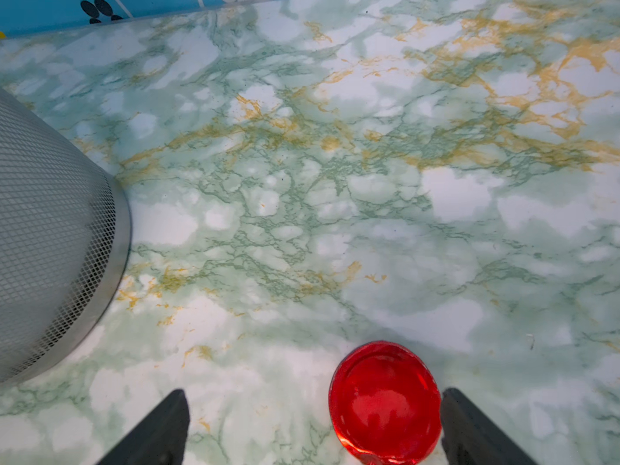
<question>Report the depth value at the spot at pixel (212,194). Roughly is fine.</question>
<answer>25 centimetres</answer>
<question>If I'm looking through this camera, how far away is the spot at pixel (285,173)? Roughly is fine.</question>
<answer>24 centimetres</answer>
<question>How far is the spot at pixel (560,271) from where the picture was taken? Roughly is fine.</question>
<answer>19 centimetres</answer>
<question>Is the spot at pixel (10,414) located more distant from the camera compared to the spot at pixel (198,453)? True or false?</question>
<answer>True</answer>
<question>Tell me the distance from the viewpoint to the spot at pixel (94,361). Roughly is fine.</question>
<answer>21 centimetres</answer>
